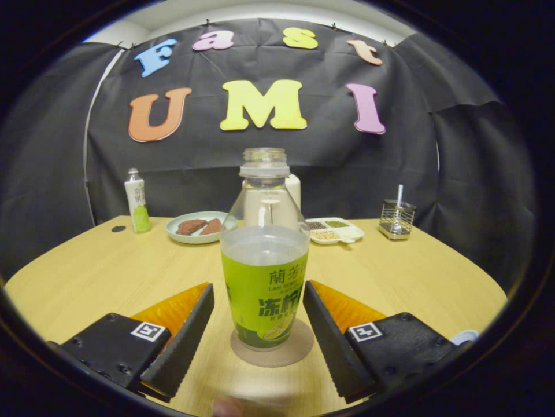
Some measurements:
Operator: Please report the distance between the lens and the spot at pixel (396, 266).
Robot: Approx. 303 mm.
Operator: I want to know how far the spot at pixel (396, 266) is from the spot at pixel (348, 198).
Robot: Approx. 463 mm.
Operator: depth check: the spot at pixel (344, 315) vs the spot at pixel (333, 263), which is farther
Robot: The spot at pixel (333, 263).
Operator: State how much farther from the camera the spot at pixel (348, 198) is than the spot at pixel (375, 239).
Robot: Approx. 278 mm.
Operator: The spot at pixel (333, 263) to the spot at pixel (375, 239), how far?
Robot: Approx. 196 mm.
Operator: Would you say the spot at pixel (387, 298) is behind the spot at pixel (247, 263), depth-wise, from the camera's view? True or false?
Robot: True.
